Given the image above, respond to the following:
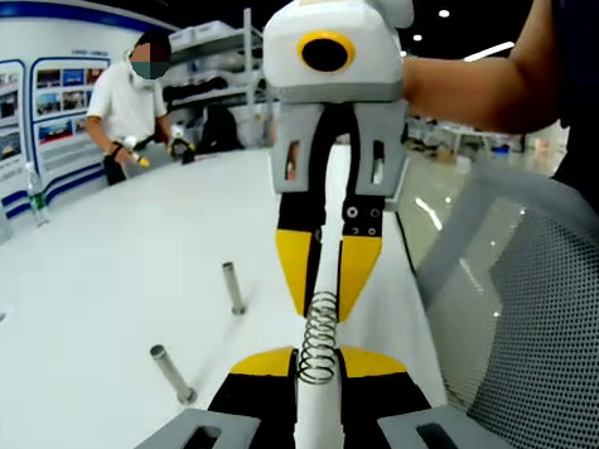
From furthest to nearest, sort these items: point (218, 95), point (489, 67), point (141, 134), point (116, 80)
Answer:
point (218, 95) > point (141, 134) > point (116, 80) > point (489, 67)

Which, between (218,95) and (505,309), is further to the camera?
(218,95)

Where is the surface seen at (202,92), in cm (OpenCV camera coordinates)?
(-90.0, -119.9, 212.2)

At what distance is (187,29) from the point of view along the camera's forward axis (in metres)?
1.940

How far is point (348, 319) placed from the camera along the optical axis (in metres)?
0.247

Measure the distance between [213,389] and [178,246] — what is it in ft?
0.952

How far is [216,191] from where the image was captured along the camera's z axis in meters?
0.741

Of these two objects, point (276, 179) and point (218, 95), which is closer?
point (276, 179)

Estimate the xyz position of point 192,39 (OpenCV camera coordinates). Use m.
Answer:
(-1.058, -1.771, 1.977)

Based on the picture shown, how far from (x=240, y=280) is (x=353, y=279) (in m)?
0.217

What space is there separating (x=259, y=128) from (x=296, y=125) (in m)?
2.239

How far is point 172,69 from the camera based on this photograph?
2.676 metres

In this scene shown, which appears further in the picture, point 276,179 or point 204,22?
point 204,22

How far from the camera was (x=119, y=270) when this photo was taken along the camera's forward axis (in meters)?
0.347

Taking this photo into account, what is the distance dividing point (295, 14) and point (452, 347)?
28.3 centimetres

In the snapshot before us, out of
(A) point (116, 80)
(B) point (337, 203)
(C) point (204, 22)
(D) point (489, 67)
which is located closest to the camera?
(D) point (489, 67)

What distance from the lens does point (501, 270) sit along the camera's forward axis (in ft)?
0.630

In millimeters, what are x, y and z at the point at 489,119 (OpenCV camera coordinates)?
(206, -115, 220)

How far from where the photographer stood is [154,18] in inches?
85.47

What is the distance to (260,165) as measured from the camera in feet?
3.507

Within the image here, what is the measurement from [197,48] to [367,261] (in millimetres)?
2804

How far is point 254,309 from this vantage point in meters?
0.269

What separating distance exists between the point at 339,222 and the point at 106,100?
1.283 meters
